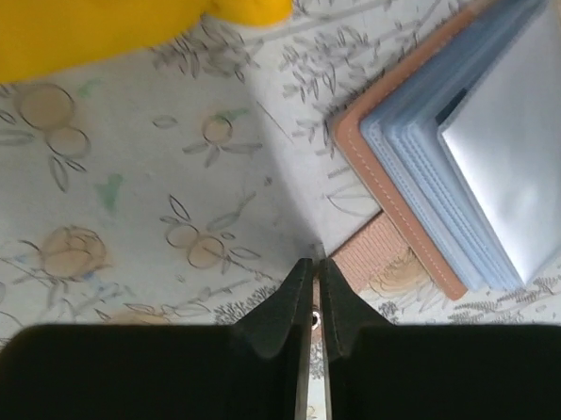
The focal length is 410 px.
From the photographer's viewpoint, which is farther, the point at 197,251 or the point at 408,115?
the point at 197,251

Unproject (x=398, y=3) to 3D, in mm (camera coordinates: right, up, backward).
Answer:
(35, 61, -116)

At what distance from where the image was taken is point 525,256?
0.449ft

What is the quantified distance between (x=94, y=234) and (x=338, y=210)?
0.078 m

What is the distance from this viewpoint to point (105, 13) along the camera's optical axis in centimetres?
8.1

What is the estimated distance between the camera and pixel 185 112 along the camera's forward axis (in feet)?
0.385

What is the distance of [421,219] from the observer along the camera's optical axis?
0.467 ft

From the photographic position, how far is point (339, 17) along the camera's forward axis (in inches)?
4.51

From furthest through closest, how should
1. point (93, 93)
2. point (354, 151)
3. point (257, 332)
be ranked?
point (354, 151) > point (93, 93) > point (257, 332)

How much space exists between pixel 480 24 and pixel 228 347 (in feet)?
0.434

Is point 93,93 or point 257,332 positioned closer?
point 257,332

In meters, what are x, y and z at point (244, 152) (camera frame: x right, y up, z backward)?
(-0.011, 0.018, -0.126)

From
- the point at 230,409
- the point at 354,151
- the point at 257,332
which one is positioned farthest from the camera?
the point at 354,151

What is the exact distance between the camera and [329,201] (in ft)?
0.463

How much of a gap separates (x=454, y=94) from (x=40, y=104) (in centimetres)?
11.3

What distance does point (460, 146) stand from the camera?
0.371ft

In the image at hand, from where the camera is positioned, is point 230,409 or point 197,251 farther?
point 197,251

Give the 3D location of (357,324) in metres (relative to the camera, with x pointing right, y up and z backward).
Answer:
(0.016, -0.024, -0.083)

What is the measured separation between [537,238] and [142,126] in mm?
137

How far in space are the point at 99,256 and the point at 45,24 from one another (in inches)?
2.81

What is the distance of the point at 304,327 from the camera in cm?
8.3

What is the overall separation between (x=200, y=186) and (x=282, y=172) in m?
0.026

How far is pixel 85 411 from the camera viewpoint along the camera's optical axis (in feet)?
0.103
